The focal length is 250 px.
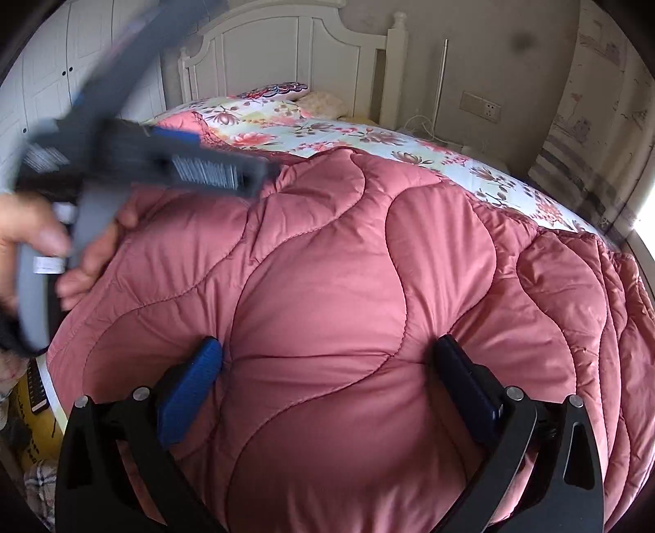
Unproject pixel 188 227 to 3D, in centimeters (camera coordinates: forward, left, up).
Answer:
(12.3, 7.8, 2.4)

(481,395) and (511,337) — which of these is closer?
(481,395)

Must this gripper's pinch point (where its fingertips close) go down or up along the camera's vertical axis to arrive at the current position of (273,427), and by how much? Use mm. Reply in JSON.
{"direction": "down", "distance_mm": 21}

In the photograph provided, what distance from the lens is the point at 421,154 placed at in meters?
0.36

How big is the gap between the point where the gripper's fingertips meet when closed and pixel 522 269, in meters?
0.13

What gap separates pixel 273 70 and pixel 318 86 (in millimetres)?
298

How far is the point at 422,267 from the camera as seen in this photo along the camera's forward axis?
0.12m

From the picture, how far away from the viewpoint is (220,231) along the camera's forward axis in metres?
0.12

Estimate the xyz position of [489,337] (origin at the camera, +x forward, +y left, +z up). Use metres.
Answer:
(0.101, -0.077, -0.032)

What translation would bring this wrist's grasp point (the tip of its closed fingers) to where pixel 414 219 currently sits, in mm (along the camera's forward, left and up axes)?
(1, -45, 65)

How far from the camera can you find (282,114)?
1.531 feet

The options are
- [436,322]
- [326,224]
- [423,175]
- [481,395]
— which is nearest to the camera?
[481,395]

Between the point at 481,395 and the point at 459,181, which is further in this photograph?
the point at 459,181

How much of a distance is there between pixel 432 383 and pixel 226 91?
1753 mm

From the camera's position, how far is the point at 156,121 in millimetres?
384

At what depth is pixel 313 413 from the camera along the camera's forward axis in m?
0.08

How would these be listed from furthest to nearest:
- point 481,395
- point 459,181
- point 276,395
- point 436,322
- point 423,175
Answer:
point 459,181
point 423,175
point 436,322
point 276,395
point 481,395

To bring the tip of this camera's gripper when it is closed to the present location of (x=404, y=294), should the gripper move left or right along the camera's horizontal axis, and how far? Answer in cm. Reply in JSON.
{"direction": "right", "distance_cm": 3.3}

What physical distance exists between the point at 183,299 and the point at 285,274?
0.183ft

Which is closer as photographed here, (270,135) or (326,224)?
(326,224)

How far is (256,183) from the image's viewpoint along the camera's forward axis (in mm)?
95

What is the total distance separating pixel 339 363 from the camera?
0.09 m

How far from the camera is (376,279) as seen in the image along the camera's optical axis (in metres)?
0.11

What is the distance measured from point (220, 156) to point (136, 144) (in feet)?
0.13

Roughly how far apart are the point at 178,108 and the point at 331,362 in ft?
2.25

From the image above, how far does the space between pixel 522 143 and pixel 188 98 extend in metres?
2.09

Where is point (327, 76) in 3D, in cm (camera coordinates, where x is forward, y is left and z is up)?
(93.1, 0.8, 91.2)
